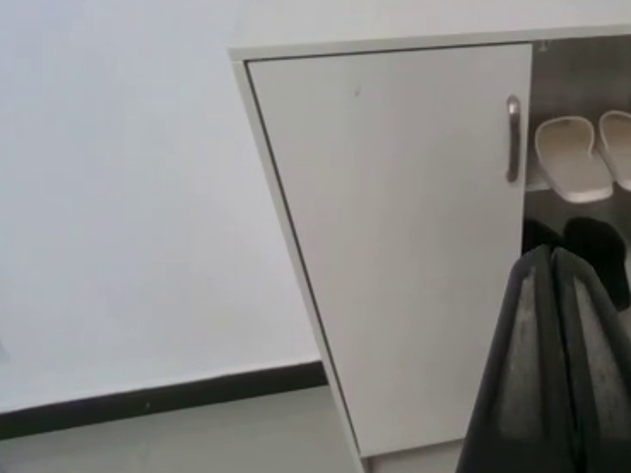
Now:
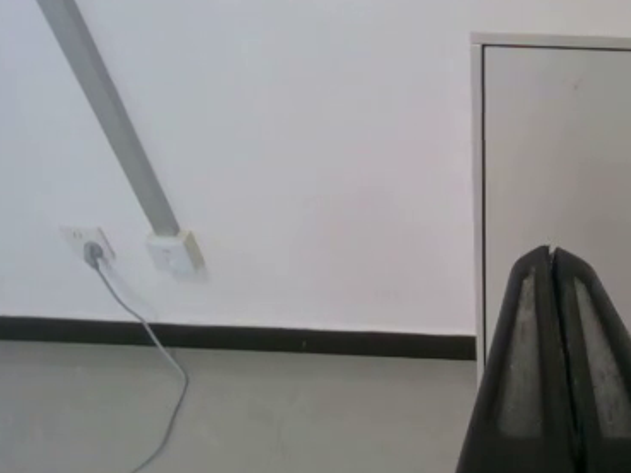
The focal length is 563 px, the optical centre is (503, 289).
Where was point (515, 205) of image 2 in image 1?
[325, 222]
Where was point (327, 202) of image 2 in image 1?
[135, 247]
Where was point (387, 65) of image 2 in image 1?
[169, 90]
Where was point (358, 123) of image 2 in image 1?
[151, 157]
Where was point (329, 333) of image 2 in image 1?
[173, 388]
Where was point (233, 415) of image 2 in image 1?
out of view
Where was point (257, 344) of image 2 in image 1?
[89, 416]
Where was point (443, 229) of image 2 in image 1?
[276, 255]
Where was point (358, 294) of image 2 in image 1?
[197, 340]
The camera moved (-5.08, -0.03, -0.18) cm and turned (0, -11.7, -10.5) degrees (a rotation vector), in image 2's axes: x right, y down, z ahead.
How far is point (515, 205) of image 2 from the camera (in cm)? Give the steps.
Same point in image 1: (325, 222)
Lens distortion: small
With the camera's turn undone = (325, 222) rotated by (0, 11.7, 10.5) degrees = (459, 205)
Parallax in x = 459 - 515 = -56 px
Pixels from centre = 459 - 503 = -44 px
Depth = (focal length * move right - pixels from centre * move ahead) / parallax = (563 * (-5.08) - (-44) * (-0.18)) / (-56) = (-2860.04 - 7.92) / (-56) = -2867.96 / (-56) = 51.2 cm
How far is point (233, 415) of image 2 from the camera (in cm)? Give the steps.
Same point in image 1: out of view, so can't triangulate
Depth by eye ~ 93.7 cm
